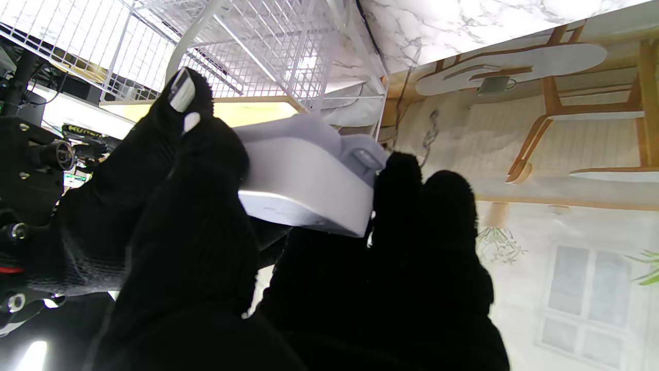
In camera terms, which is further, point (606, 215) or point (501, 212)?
point (501, 212)

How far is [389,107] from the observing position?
87.1 centimetres

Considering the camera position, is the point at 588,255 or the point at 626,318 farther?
the point at 588,255

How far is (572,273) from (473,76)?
0.52 metres

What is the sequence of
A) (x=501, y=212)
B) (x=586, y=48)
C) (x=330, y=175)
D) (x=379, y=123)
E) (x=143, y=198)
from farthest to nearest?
1. (x=379, y=123)
2. (x=586, y=48)
3. (x=501, y=212)
4. (x=143, y=198)
5. (x=330, y=175)

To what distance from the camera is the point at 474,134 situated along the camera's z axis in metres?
0.61

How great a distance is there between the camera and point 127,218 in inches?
5.25

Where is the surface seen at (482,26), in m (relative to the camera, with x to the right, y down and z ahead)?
(0.197, -0.212, 0.347)

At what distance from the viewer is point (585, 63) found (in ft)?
1.83

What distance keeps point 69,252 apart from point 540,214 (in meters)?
0.58

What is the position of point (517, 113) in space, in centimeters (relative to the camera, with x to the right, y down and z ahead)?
(40.1, -17.2, 57.8)

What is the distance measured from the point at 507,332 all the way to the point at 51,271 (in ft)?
1.73

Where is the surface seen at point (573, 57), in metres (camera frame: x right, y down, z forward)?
(0.525, -0.293, 0.581)

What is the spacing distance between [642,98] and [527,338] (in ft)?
1.42

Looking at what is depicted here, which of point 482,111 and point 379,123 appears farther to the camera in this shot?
point 379,123

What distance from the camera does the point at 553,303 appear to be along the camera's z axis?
1.304 ft

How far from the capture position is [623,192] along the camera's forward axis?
0.40m

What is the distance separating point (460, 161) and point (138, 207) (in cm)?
61.1

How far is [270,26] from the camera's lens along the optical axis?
0.42m

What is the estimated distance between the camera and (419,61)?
43.9 cm

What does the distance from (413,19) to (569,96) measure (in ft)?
1.29

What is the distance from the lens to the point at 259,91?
0.64m

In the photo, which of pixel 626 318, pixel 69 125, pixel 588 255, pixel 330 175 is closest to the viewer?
pixel 330 175
